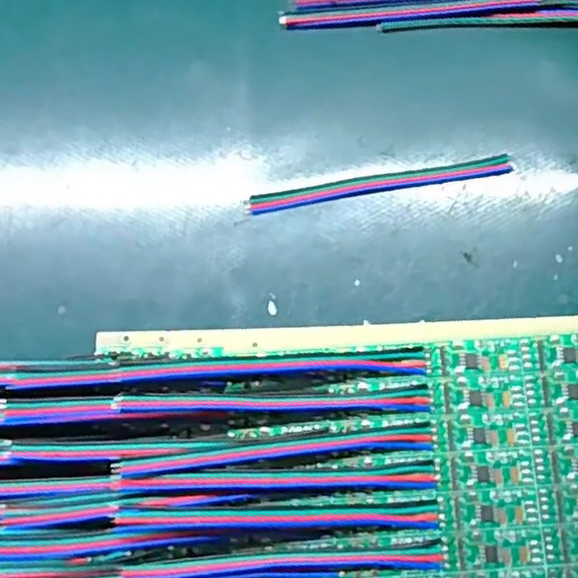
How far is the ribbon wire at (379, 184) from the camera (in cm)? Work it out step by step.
Endpoints: (246, 206), (511, 162)
Real span ≈ 9.6 cm
Apparent span = √((511 − 246)² + (206 − 162)²) = 269 px
Focal length ≈ 660 px
Depth = focal length × real span ÷ apparent span = 660 × 9.6 ÷ 269 = 23.6 cm
